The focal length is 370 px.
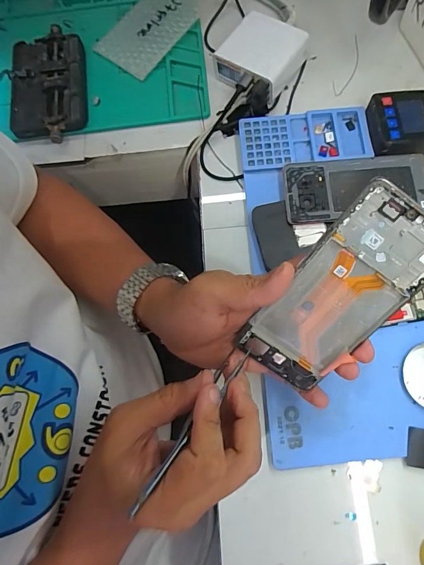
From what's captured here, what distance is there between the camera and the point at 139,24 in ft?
1.669

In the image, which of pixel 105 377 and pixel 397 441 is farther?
pixel 105 377

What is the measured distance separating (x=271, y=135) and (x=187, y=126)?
11.0 cm

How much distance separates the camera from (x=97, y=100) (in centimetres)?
49.3

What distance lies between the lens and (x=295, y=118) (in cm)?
43.1

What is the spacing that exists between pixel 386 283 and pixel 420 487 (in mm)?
211

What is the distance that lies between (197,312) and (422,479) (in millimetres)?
262

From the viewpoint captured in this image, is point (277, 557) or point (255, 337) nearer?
point (255, 337)

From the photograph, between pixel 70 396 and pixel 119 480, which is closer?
pixel 119 480

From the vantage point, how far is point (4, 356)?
269 millimetres

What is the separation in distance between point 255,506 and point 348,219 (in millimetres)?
268

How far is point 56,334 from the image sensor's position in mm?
346

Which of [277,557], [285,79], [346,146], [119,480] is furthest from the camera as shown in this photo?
[285,79]

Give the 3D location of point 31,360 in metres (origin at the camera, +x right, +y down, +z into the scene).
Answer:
(-0.148, 0.065, 0.330)

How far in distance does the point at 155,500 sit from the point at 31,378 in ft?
0.553

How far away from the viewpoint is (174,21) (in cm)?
50.2

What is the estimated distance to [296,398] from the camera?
1.143 feet

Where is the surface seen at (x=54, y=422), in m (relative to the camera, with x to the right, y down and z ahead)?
(-0.126, 0.115, 0.322)

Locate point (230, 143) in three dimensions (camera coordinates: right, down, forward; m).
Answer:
(0.028, -0.173, 0.458)

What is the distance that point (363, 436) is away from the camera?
1.083 feet

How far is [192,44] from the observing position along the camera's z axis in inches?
19.76

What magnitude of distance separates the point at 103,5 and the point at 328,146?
39.4 cm

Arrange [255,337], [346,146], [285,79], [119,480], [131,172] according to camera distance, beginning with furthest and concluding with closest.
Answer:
1. [131,172]
2. [285,79]
3. [346,146]
4. [255,337]
5. [119,480]
